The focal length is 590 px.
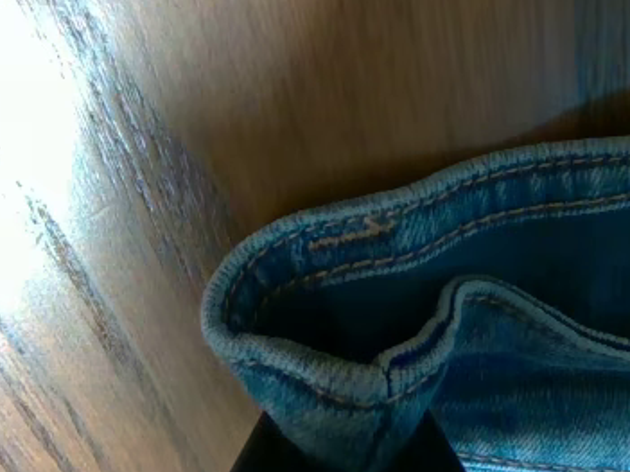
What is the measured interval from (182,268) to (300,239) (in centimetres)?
1.8

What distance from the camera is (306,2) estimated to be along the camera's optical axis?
2.72 inches

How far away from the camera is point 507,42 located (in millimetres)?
74

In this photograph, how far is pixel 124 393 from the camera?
9.3 centimetres

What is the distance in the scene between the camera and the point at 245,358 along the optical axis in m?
0.073

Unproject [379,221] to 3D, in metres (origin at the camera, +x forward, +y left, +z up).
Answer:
(0.077, -0.009, 0.002)

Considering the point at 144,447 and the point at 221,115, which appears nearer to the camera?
the point at 221,115

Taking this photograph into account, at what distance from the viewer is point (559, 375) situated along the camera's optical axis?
88 millimetres

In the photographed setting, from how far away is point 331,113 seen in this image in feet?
0.249

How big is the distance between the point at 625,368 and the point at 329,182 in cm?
5.4

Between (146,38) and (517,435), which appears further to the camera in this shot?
(517,435)

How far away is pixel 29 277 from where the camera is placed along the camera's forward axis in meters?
0.081

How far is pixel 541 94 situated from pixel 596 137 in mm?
12

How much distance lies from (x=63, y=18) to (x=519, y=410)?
0.269ft

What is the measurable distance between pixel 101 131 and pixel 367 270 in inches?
1.50

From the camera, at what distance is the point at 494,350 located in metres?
0.086

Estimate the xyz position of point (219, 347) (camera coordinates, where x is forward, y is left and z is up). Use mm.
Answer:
(75, 12, -14)

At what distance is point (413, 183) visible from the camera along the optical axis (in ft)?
0.256

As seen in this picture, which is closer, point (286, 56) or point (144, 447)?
point (286, 56)

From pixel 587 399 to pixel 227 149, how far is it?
0.066 meters

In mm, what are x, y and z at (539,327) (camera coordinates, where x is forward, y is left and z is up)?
(83, -33, -13)
